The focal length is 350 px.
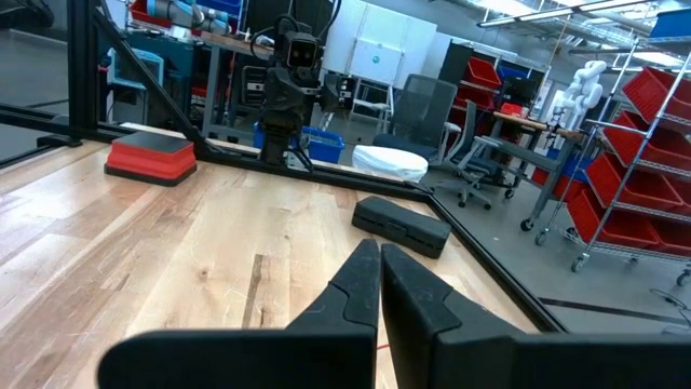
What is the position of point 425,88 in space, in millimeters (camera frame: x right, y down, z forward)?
(698, -961, 3095)

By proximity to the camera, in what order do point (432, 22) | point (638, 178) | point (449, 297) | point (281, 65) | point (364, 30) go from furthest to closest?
1. point (432, 22)
2. point (364, 30)
3. point (638, 178)
4. point (281, 65)
5. point (449, 297)

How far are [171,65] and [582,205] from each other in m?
3.258

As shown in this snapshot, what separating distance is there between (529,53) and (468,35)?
1.010 m

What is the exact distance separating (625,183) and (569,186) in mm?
447

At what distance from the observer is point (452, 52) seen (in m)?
4.507

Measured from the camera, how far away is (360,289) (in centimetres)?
7.3

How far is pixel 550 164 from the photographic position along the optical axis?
10.596 ft

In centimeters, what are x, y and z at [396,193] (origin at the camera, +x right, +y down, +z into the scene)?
(11.3, -0.6, 80.0)

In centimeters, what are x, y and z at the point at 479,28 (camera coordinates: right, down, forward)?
(189.1, -239.2, 494.9)

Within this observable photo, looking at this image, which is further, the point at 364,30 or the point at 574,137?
the point at 364,30

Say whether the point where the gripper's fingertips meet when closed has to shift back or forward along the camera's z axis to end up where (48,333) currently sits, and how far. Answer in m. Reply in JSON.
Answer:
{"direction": "forward", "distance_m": 0.158}

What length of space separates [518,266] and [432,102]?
1516 millimetres

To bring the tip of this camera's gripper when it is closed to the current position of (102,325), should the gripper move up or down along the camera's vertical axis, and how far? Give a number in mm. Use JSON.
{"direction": "down", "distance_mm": 88}

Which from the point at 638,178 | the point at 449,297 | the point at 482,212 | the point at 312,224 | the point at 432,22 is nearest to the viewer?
the point at 449,297

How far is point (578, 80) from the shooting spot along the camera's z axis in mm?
2976

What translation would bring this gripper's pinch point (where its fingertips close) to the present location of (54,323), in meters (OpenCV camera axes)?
(-0.243, 0.082, 0.166)

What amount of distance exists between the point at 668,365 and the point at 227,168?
729 millimetres

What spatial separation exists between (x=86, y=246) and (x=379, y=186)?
0.555 meters

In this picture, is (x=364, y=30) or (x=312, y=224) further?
(x=364, y=30)

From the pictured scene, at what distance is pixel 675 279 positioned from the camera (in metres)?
3.053

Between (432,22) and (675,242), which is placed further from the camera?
(432,22)

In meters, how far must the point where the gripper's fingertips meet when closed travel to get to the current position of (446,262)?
0.479

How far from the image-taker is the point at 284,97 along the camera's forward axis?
54.9 centimetres

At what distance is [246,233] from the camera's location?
0.483m

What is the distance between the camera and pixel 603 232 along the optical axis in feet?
8.718

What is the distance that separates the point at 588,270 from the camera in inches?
108.67
